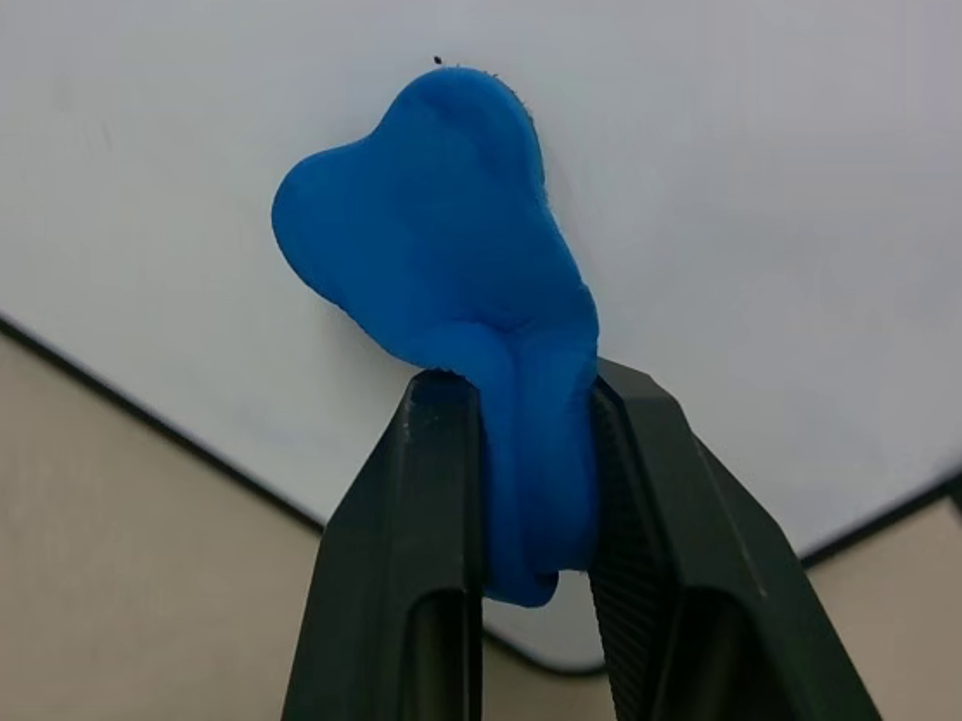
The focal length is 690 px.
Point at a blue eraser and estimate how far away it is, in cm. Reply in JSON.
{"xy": [419, 227], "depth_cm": 9.1}
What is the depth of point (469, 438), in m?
0.070
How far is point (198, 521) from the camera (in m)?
0.124
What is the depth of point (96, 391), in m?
0.115
